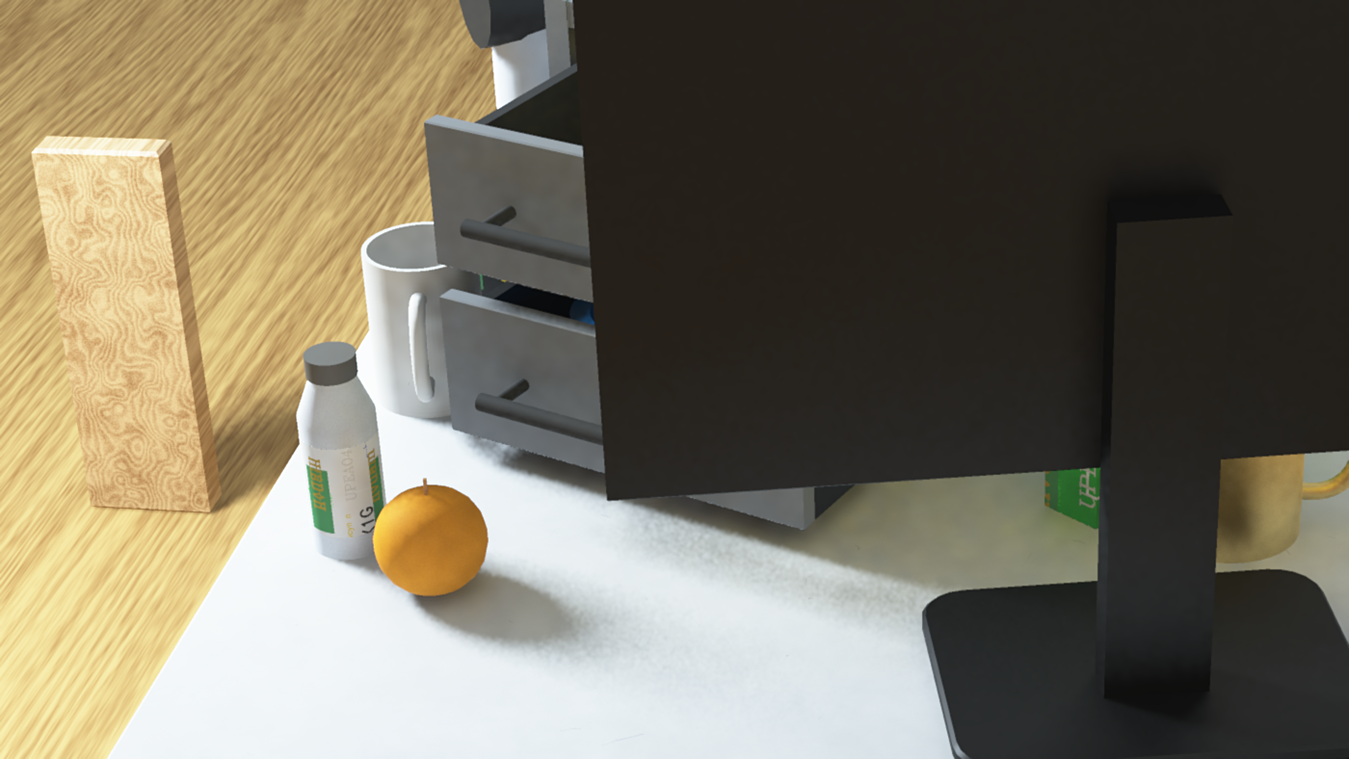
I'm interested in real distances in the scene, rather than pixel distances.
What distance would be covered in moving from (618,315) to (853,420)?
0.431ft

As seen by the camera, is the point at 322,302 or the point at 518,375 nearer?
the point at 518,375

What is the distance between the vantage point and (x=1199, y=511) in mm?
1399

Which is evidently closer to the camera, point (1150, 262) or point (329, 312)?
point (1150, 262)

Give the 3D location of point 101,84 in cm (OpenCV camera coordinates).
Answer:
(-89.7, -46.2, 439.6)

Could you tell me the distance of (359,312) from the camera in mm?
3633

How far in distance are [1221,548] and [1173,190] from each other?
0.989 feet

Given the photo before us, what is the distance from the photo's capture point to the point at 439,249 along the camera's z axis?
1.66 m

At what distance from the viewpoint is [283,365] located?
11.517 ft

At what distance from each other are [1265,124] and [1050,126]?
10.3 centimetres

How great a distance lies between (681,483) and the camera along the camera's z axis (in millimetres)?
1406

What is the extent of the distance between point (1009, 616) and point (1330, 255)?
280 millimetres

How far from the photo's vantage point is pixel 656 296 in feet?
4.45

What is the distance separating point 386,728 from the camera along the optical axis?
4.833 ft

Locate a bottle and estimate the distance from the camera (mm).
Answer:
(340, 453), 1593 mm

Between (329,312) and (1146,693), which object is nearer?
(1146,693)

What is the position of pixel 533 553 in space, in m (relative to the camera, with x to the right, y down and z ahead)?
(-0.082, 0.101, 1.623)

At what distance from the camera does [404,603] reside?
5.189ft
